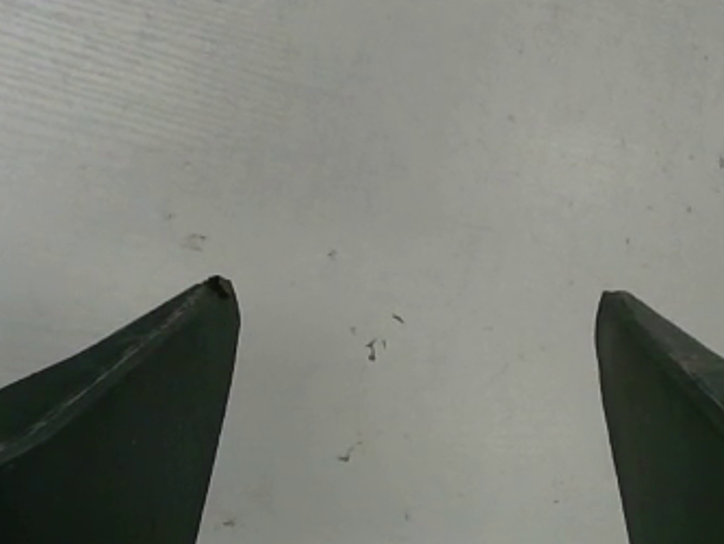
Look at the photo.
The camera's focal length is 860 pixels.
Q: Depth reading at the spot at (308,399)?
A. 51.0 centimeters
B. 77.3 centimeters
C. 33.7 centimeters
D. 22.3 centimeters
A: C
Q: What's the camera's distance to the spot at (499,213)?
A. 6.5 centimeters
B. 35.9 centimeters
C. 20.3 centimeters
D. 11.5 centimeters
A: B
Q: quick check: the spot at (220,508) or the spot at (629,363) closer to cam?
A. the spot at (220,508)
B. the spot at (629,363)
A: B
